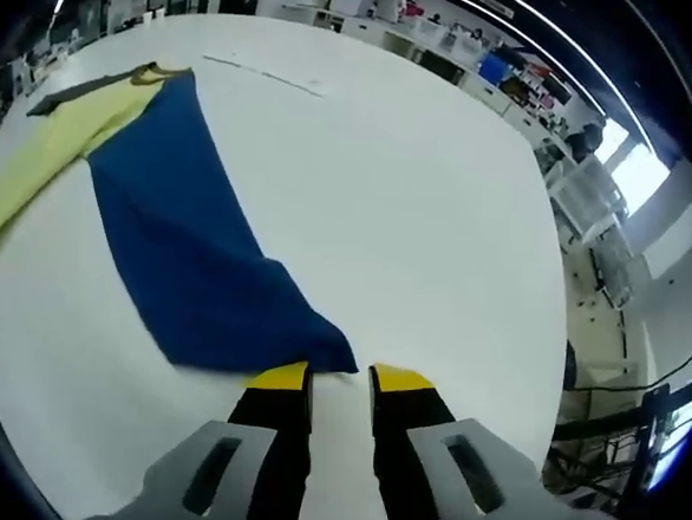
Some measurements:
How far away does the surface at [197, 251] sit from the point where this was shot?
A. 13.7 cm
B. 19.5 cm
A.
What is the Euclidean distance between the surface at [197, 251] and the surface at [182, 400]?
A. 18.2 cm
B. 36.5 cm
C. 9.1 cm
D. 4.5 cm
C.
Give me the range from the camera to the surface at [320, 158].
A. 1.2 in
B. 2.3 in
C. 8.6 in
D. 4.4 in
C.
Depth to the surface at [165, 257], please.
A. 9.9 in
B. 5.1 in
B.
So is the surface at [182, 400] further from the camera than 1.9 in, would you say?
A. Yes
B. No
A.
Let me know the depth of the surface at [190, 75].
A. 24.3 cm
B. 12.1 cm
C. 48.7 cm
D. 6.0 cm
A.
